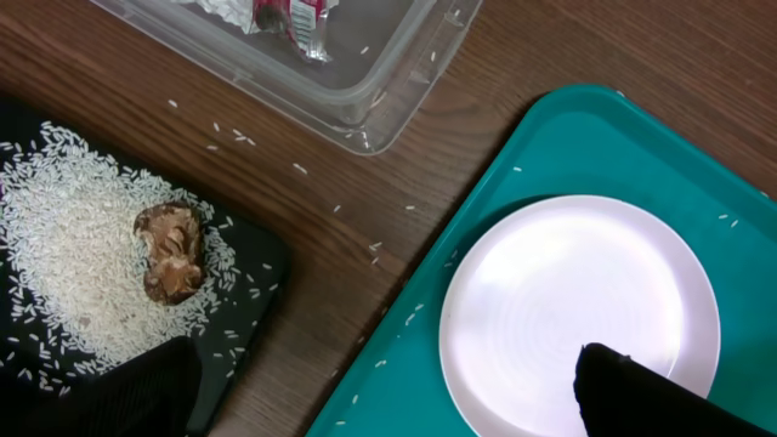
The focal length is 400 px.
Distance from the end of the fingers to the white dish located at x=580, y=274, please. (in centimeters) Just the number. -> 22.7
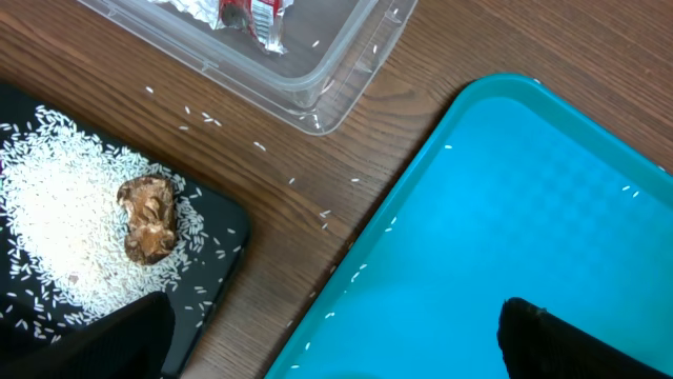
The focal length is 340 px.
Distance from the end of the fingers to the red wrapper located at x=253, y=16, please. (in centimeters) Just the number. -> 21.0
